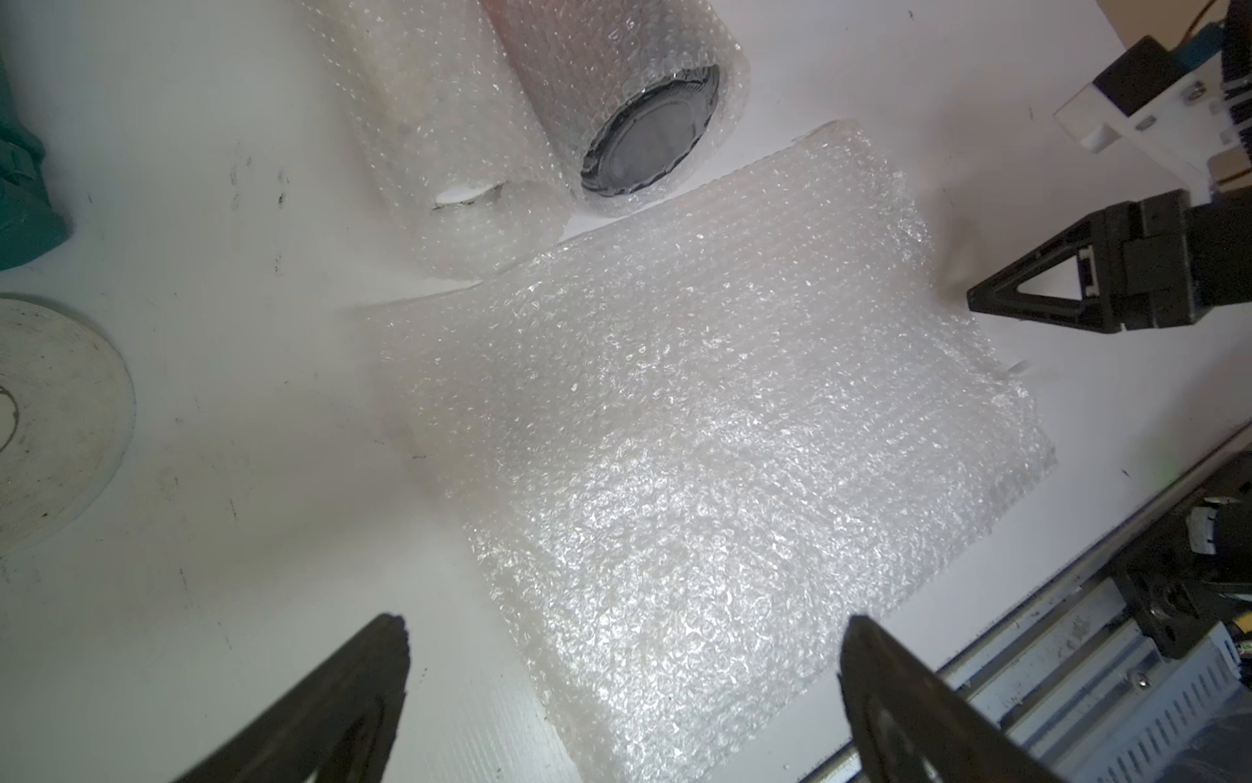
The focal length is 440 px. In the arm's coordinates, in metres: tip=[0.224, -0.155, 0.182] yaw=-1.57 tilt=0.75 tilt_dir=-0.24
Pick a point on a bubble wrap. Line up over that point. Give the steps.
Bubble wrap: at (724, 436)
Spot straight below the gripper: (563, 558)
Gap right in the picture ≈ 0.103 m
Gap up in the picture ≈ 0.069 m
Picture right, in the arm's axes = (cos(yaw), sin(yaw)) = (cos(-1.57), sin(-1.57)) = (0.001, -1.000)
Picture up, in the arm's axes = (-sin(yaw), cos(yaw)) = (1.000, 0.001)
Move = gap right × picture right + gap up × picture up = 0.103 × (0.001, -1.000) + 0.069 × (1.000, 0.001) = (0.069, -0.103) m
New position = tip + move = (0.224, -0.155) + (0.069, -0.103) = (0.293, -0.258) m
Distance to move = √(0.069² + (-0.103)²) = 0.124 m
Lined up before moving (within 0.02 m)? 0.124 ≥ 0.02, so no
